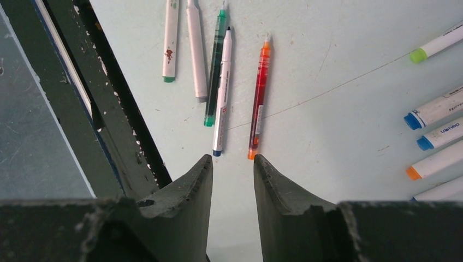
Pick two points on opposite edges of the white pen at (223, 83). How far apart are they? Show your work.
Physical size ≈ 13.2 cm
Opposite edges: (216, 156), (229, 27)
Size in the image = √((229 - 216)² + (156 - 27)²) = 130 px
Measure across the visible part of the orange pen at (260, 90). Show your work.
Physical size ≈ 12.2 cm
Opposite edges: (252, 159), (267, 35)
Size in the image = √((267 - 252)² + (159 - 35)²) = 125 px
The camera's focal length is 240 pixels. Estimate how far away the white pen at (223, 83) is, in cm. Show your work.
Depth = focal length · physical size / size in the image = 240 · 13.2 / 130 = 24.4 cm
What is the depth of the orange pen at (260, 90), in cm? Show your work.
Depth = focal length · physical size / size in the image = 240 · 12.2 / 125 = 23.4 cm
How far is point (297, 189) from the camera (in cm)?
9.0
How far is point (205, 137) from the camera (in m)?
0.267
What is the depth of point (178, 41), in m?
0.251
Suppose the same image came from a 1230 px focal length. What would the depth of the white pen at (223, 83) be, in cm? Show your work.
Depth = focal length · physical size / size in the image = 1230 · 13.2 / 130 = 124.9 cm
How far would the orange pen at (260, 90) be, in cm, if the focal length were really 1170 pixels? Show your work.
Depth = focal length · physical size / size in the image = 1170 · 12.2 / 125 = 114.2 cm
